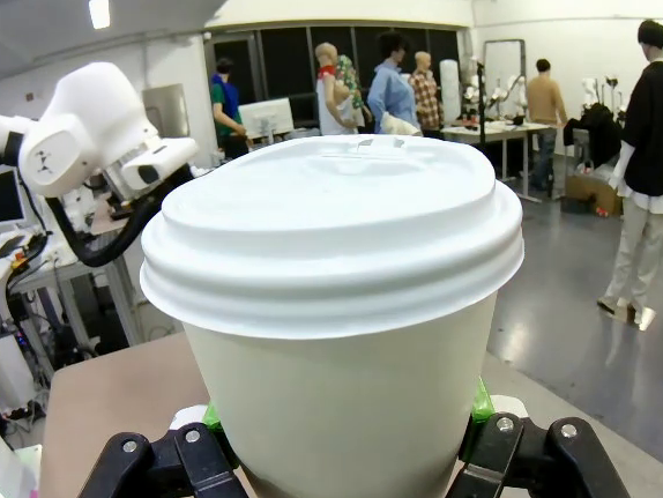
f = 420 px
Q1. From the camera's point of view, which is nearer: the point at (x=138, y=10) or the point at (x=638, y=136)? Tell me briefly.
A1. the point at (x=638, y=136)

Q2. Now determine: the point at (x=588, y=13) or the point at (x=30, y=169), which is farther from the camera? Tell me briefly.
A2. I think the point at (x=588, y=13).

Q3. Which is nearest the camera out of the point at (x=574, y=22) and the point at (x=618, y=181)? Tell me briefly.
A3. Should be the point at (x=618, y=181).

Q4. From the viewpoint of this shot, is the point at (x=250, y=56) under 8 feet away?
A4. No

